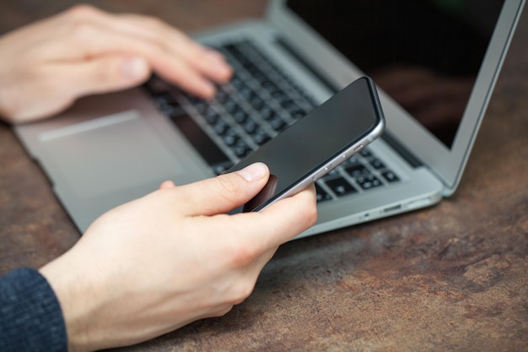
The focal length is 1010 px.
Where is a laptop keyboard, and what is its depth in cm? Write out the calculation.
Pixel: (256, 120)
Edges: (153, 77), (396, 181)
Size in the image = sqrt((396 - 153)**2 + (181 - 77)**2) = 264 px
Real size ~ 22.3 cm
Distance = focal length * real size / size in the image = 1010 * 22.3 / 264 = 85.3 cm
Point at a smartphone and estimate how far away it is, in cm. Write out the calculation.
Pixel: (317, 143)
Edges: (243, 208), (378, 97)
Size in the image = sqrt((378 - 243)**2 + (208 - 97)**2) = 175 px
Real size ~ 11.4 cm
Distance = focal length * real size / size in the image = 1010 * 11.4 / 175 = 65.8 cm
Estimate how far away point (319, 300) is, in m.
0.687
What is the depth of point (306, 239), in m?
0.738
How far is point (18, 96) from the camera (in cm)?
84.2
